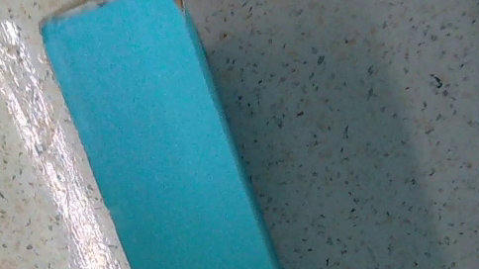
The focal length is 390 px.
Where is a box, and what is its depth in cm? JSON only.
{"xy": [125, 51], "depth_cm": 7.5}
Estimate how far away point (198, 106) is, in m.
0.076
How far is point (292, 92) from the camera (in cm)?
20.3
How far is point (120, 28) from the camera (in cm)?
7.4
